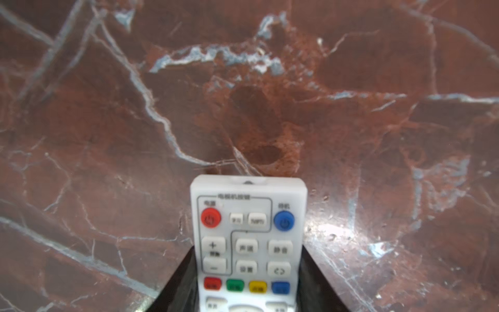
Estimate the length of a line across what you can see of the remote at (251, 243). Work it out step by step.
True span ≈ 4.7 cm
Edge pixels: (194, 243), (302, 243)
Span in pixels = 302 − 194 = 108 px
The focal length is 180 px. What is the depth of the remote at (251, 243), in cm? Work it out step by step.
Distance = focal length × true span ÷ span in pixels = 180 × 4.7 ÷ 108 = 7.8 cm
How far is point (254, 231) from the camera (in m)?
0.075
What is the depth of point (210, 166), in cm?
8.6
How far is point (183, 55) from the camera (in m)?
0.073
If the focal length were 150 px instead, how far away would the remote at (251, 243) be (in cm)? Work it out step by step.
Distance = focal length × true span ÷ span in pixels = 150 × 4.7 ÷ 108 = 6.5 cm
